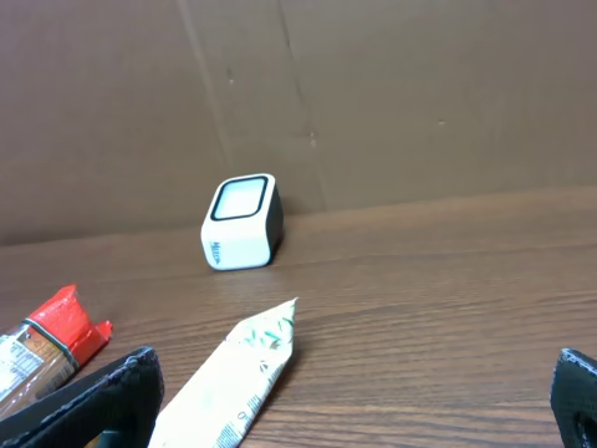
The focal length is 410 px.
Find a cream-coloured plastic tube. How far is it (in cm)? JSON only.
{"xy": [207, 417], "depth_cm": 27.9}
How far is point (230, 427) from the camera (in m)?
0.284
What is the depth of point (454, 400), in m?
0.295
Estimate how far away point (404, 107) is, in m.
0.568
